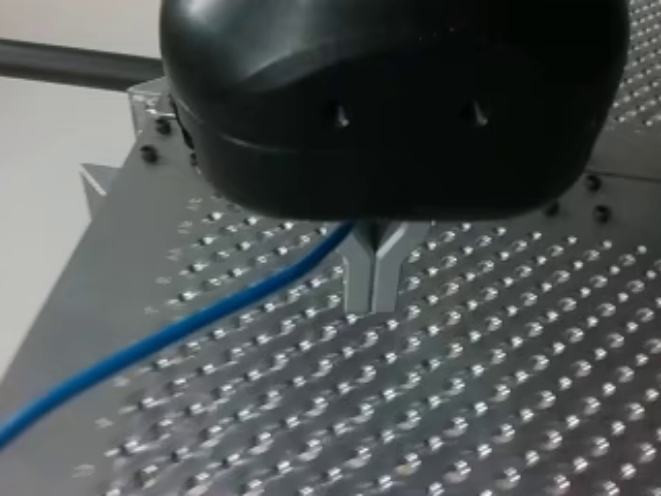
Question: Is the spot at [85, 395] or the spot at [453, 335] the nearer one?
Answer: The spot at [85, 395].

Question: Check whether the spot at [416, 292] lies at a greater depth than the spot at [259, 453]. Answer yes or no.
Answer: Yes.

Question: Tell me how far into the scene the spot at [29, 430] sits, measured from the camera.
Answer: Approximately 0.246 meters.

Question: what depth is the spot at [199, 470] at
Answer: Approximately 0.240 meters.

